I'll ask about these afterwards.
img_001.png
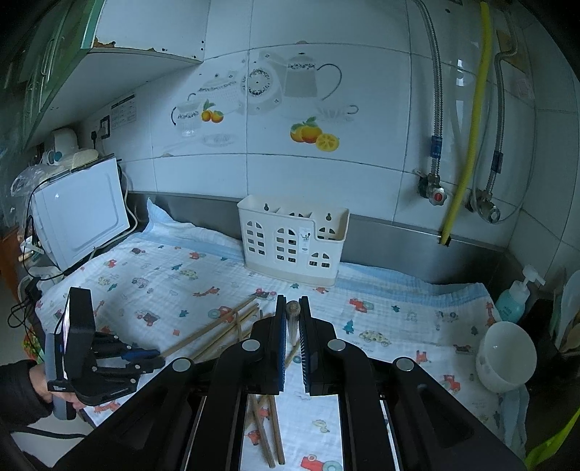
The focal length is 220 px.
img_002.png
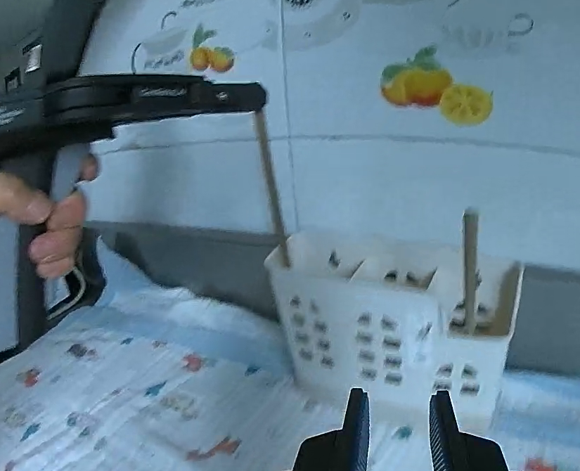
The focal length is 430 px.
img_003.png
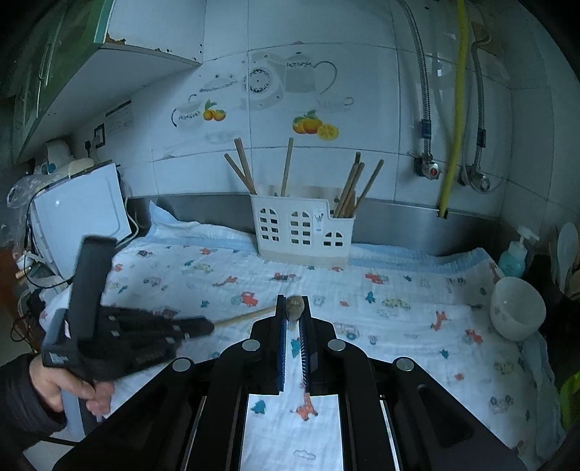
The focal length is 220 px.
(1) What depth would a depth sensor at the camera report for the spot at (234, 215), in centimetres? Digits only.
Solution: 54.3
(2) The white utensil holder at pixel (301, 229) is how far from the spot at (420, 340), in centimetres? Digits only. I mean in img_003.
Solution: 27.8
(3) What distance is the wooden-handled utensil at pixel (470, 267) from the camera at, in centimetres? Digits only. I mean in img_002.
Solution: 30.5
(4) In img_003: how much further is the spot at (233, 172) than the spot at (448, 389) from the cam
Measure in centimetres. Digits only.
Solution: 33.2
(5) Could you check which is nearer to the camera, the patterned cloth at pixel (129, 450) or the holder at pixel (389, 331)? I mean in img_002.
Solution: holder
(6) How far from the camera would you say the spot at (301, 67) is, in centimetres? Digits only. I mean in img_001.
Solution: 33.2
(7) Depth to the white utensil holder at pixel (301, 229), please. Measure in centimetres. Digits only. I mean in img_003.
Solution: 40.7
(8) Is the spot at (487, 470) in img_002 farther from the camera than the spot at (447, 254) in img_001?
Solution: no
